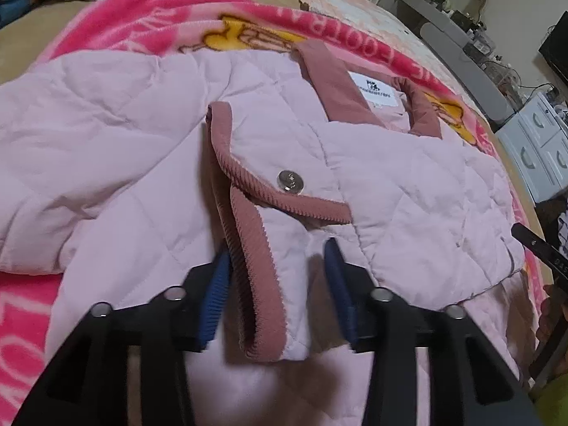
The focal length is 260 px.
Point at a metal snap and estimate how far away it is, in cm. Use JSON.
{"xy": [289, 181], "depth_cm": 13.6}
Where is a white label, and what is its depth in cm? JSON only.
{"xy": [372, 90], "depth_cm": 31.9}
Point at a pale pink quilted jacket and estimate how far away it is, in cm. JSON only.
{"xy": [119, 152], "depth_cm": 12.9}
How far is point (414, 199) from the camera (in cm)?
16.9
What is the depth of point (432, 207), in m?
0.173
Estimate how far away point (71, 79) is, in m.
0.135
